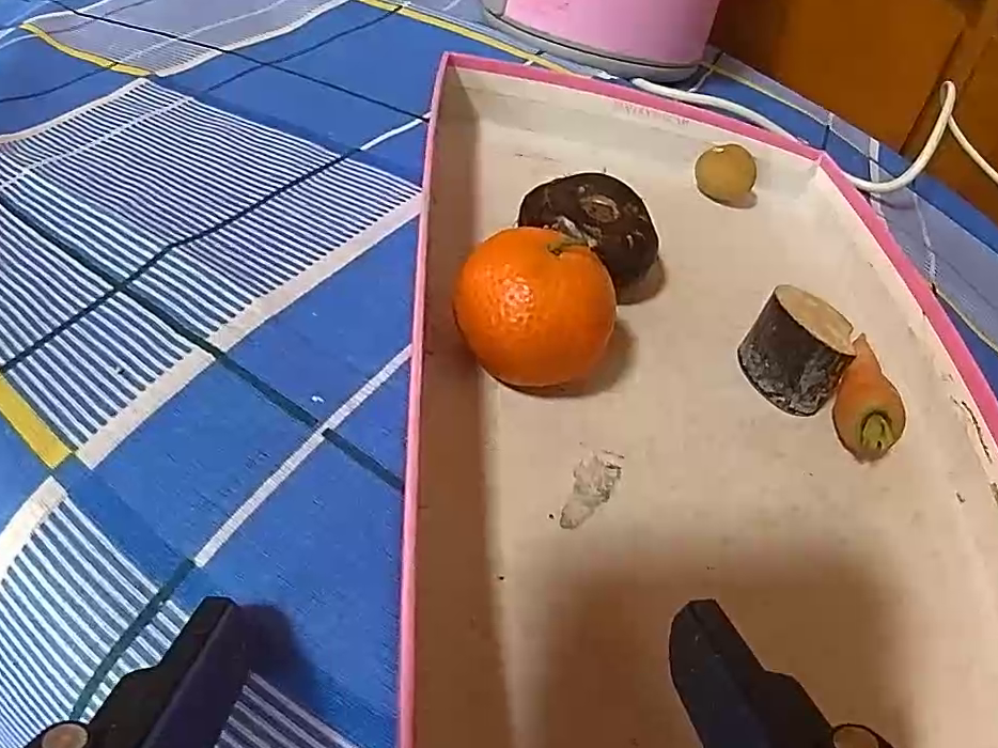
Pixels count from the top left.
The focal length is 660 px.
If the small yellow-green round fruit at 724,173 slides left in the image, does the sideways gap between it and the bright orange mandarin at 532,307 get smaller? -> yes
Of the bright orange mandarin at 532,307 and the small yellow-green round fruit at 724,173, how many sit further left in the photo than the small yellow-green round fruit at 724,173: none or one? -> one
In top-left-origin pixel coordinates, would checking whether the y of the small yellow-green round fruit at 724,173 exceeds the y of the bright orange mandarin at 532,307 return true? -> no
